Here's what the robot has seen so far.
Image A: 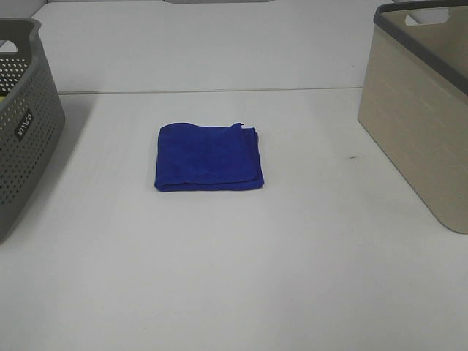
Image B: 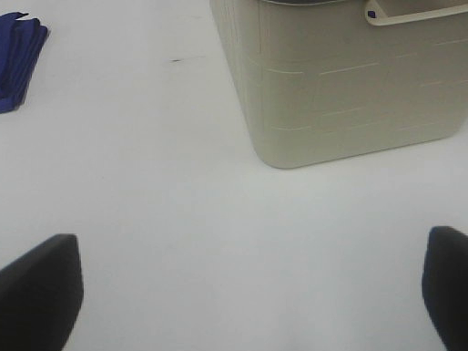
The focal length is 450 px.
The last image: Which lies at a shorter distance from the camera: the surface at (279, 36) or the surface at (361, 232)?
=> The surface at (279, 36)
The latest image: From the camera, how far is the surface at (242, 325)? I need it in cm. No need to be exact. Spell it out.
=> Thirty-six centimetres
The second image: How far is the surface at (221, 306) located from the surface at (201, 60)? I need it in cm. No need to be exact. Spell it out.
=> Thirty centimetres
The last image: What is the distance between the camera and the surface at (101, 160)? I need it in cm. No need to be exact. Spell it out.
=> Forty-six centimetres
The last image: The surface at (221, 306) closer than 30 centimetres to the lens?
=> Nope
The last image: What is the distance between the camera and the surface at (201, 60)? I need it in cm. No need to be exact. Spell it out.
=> Fifty-four centimetres
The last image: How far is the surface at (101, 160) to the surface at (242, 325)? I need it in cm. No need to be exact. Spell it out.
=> Twenty-one centimetres
